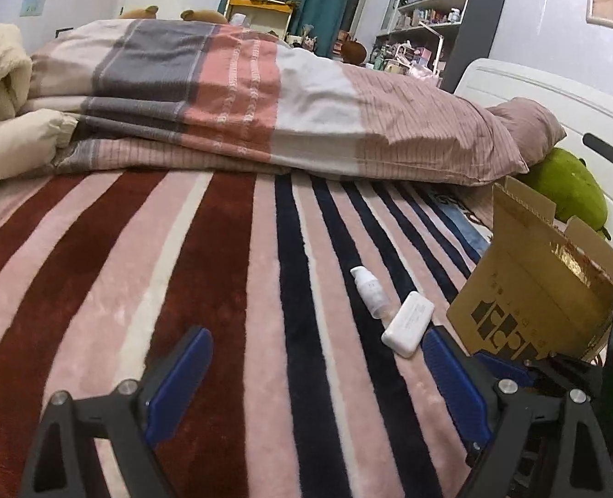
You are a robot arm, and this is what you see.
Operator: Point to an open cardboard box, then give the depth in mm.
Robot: 535,288, 178mm
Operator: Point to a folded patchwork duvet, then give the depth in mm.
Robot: 246,95, 432mm
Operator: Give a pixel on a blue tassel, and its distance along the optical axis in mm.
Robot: I can't answer that: there isn't a blue tassel in the photo.
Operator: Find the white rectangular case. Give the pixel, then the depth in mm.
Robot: 409,323, 256mm
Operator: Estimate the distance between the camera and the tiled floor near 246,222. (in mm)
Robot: The camera can't see the tiled floor from here.
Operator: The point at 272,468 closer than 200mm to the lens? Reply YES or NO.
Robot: YES
